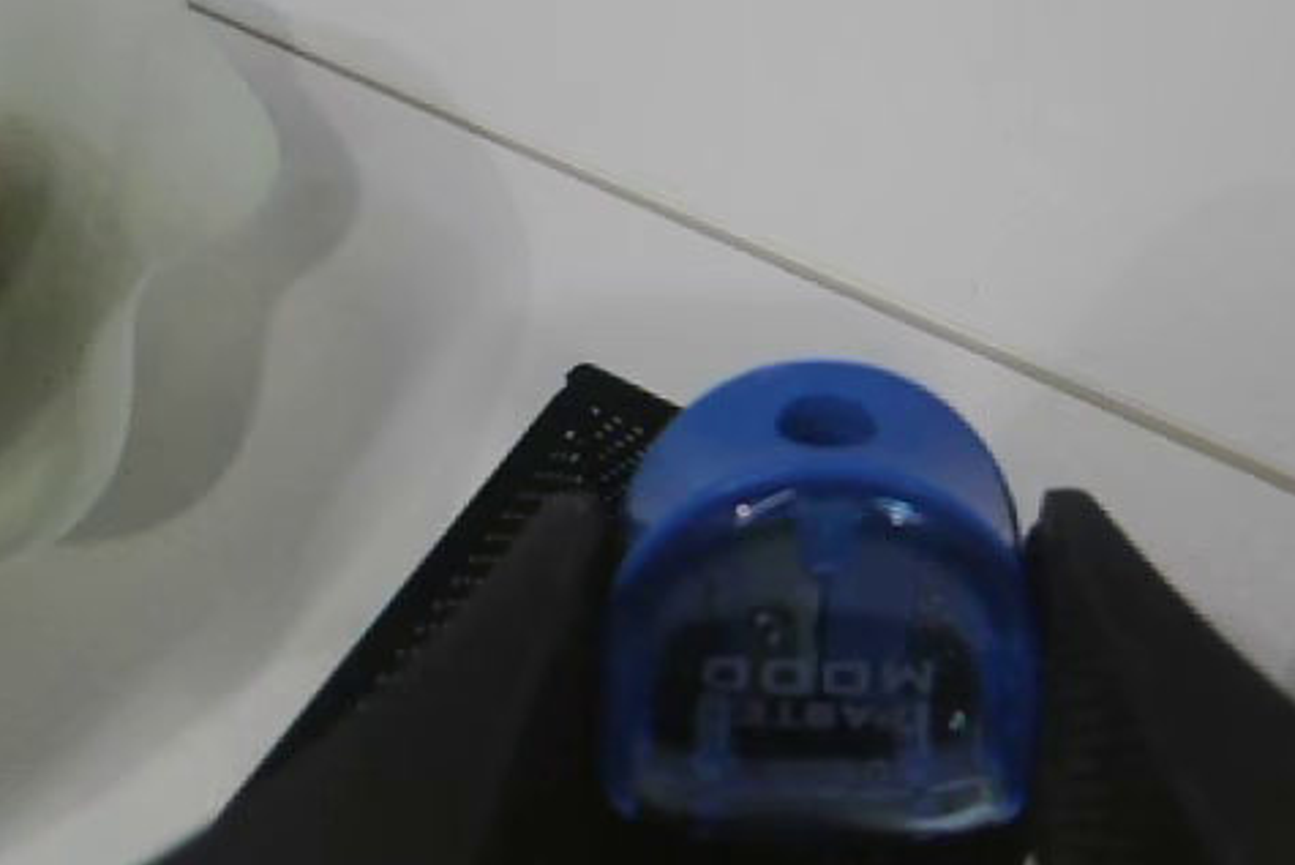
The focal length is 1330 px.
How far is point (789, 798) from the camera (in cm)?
10.1
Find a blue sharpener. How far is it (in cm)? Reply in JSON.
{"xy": [819, 590], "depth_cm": 9.9}
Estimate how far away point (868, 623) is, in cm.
9.9
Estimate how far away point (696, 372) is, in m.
0.295
